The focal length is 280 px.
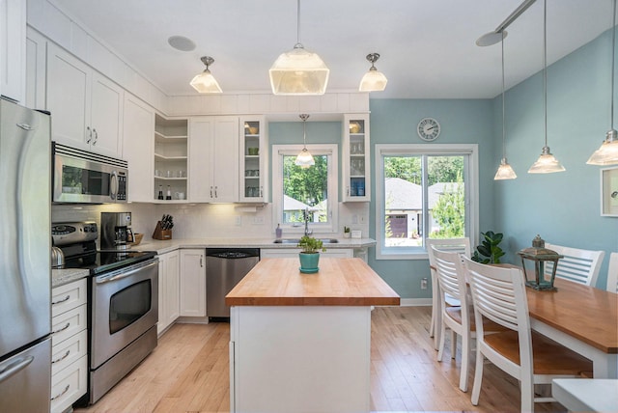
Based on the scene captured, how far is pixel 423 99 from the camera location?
12.7ft

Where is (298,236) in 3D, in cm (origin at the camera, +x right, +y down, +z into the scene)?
(-14, 42, 385)

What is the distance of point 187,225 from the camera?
384cm

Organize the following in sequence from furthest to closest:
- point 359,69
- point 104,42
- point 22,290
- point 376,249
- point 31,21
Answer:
point 376,249, point 359,69, point 104,42, point 31,21, point 22,290

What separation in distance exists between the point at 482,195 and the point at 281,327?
3.61 m

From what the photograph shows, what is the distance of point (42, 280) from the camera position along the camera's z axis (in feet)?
4.48

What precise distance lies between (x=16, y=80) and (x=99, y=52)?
4.17 feet

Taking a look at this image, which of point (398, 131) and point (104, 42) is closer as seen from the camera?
point (104, 42)

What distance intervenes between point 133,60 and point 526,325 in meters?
3.83

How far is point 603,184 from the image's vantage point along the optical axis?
7.97ft

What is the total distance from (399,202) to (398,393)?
2.49 m

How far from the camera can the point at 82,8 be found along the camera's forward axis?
6.86 feet

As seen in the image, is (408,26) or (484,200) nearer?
(408,26)

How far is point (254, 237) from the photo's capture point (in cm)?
383

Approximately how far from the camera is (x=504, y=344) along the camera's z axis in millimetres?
1780

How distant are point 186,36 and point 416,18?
1.91m

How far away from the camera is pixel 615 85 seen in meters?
2.32

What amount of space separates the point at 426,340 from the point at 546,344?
3.89ft

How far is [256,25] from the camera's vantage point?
7.47 feet

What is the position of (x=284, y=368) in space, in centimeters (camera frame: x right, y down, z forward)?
(-13, 85, 147)

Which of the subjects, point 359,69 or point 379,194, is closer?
point 359,69

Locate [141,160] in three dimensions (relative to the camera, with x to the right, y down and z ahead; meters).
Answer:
(-1.83, -0.50, 3.05)

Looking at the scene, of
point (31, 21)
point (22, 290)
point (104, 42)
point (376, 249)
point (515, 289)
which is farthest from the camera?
point (376, 249)
